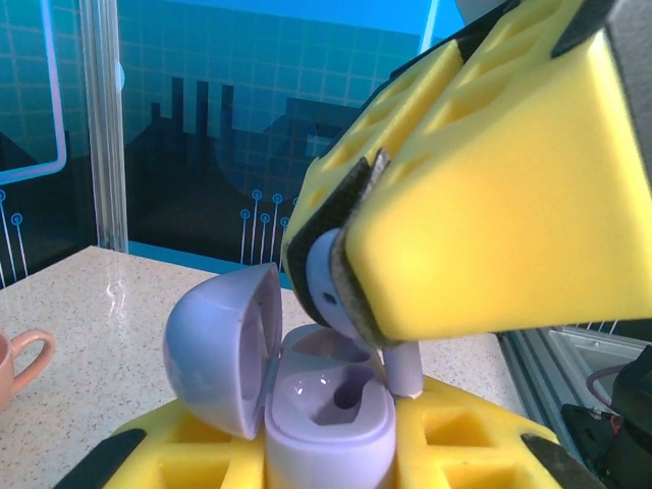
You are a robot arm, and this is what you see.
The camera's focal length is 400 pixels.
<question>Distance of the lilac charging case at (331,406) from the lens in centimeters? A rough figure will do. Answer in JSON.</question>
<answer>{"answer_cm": 6}</answer>
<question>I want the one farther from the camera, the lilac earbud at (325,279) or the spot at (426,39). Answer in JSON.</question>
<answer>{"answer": "spot at (426,39)"}</answer>
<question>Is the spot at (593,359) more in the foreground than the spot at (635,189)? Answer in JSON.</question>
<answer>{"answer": false}</answer>
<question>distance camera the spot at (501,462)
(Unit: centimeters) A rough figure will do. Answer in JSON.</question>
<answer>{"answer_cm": 5}</answer>
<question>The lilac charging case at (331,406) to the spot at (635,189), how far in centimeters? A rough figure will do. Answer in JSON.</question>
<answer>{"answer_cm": 5}</answer>
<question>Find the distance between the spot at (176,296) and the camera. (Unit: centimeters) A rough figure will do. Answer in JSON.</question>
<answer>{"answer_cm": 59}</answer>
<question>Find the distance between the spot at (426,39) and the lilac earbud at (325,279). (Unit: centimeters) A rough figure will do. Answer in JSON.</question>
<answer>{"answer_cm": 60}</answer>
